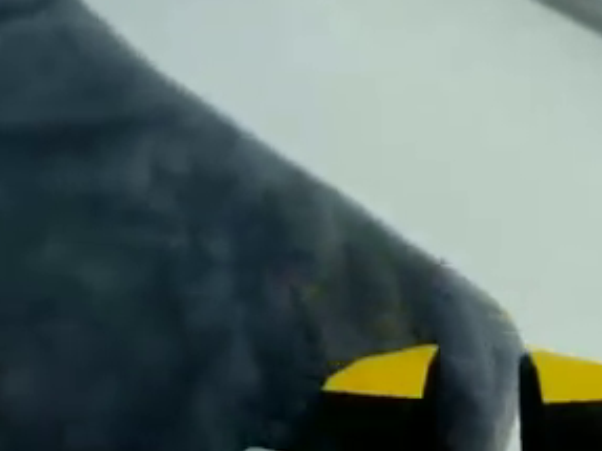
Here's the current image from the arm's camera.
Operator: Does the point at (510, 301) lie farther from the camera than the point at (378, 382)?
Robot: yes
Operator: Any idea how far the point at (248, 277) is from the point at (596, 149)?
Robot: around 11.6 inches
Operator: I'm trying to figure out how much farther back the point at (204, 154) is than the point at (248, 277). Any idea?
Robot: around 1.6 inches
